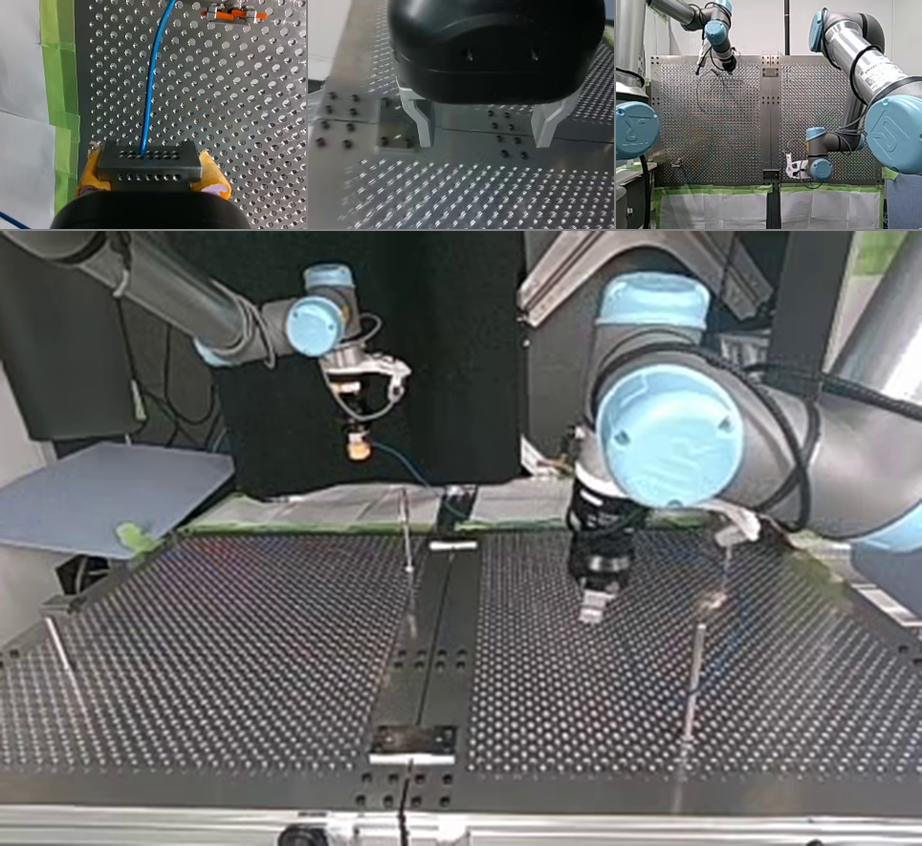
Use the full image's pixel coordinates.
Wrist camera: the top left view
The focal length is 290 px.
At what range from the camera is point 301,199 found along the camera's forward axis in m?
0.390

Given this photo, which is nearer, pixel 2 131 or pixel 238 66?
pixel 238 66

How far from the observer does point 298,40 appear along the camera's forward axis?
0.326m

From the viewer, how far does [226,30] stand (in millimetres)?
338

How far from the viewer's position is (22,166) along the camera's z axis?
49.8 centimetres

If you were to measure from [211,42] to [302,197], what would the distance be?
0.240m

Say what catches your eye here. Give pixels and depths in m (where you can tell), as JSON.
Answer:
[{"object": "perforated table", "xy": [251, 118], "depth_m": 0.367}, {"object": "blue cable", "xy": [149, 95]}]

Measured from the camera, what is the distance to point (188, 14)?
341 millimetres

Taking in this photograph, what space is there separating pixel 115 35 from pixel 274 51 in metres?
0.192

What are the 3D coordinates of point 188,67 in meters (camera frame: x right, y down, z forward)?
(0.044, -0.059, 0.364)

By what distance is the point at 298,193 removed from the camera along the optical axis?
388 mm

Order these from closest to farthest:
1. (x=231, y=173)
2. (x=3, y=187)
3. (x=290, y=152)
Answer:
(x=290, y=152) < (x=231, y=173) < (x=3, y=187)

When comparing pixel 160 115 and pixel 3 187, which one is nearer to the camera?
pixel 160 115

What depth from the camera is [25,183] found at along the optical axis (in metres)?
0.512

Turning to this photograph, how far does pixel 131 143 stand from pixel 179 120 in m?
0.082

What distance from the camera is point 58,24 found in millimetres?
384

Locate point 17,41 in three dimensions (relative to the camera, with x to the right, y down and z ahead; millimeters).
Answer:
(-192, -104, 408)

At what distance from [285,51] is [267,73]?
0.029 metres
